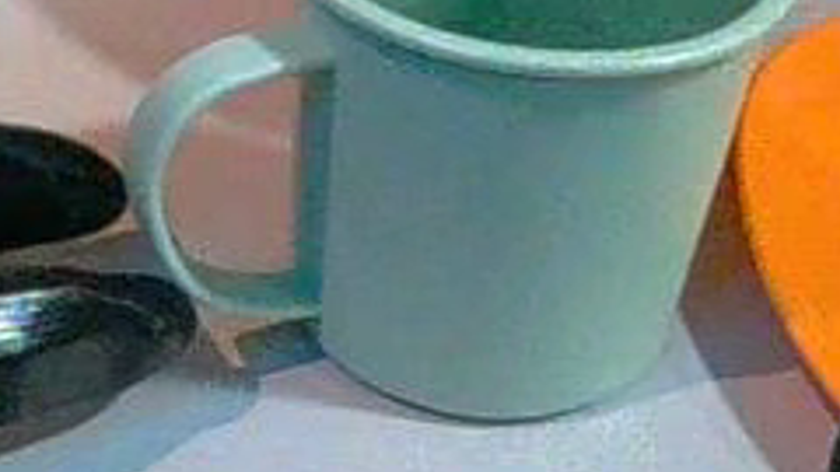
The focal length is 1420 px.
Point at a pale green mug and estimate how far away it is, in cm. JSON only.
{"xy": [540, 12], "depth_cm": 27.7}
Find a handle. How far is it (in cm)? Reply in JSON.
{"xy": [246, 57], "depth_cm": 22.8}
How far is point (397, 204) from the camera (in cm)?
23.4
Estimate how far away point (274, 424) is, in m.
0.26
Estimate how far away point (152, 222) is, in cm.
23.9
